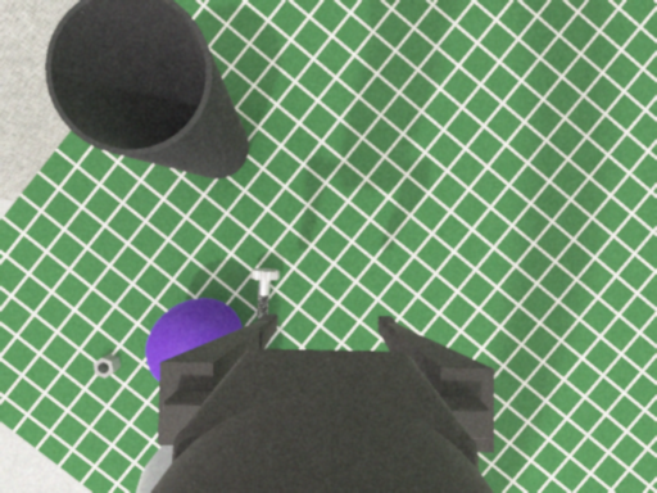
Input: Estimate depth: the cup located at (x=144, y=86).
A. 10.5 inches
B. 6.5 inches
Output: B
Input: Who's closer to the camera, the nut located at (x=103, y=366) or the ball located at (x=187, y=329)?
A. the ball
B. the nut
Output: A
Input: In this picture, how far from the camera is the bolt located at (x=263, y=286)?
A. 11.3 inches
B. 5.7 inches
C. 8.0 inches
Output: C
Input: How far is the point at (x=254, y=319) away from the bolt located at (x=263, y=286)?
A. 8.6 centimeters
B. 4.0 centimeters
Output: B
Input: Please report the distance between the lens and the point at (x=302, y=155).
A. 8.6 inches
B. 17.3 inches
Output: A
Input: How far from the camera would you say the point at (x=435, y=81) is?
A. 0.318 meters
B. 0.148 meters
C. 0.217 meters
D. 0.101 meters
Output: C
